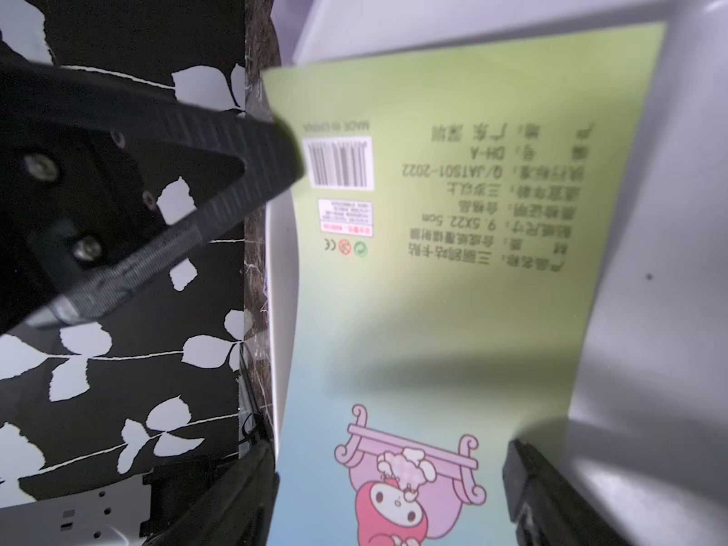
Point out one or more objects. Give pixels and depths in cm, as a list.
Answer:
- storage box (712, 237): 5.3 cm
- green sticker sheet (452, 308): 8.9 cm

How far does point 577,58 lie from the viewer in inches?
2.35

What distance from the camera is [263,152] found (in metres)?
0.09

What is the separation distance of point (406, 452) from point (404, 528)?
0.03 metres

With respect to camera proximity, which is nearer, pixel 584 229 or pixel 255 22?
pixel 584 229

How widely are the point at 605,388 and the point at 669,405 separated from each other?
0.039ft

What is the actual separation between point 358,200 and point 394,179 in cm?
1.4

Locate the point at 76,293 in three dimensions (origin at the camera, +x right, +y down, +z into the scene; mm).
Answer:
(-75, 5, 87)

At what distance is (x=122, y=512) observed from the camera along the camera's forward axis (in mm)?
352

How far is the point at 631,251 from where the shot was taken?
0.210 ft

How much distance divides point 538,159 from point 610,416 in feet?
0.20

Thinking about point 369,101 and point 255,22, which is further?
point 255,22

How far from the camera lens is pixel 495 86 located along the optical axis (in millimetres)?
68

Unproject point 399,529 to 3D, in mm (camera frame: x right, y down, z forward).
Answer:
(13, 86, 107)

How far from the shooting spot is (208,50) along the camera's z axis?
552 millimetres

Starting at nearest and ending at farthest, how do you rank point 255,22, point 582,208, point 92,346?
point 582,208 < point 255,22 < point 92,346

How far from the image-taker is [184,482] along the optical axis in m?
0.41

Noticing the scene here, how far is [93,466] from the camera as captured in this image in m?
0.64
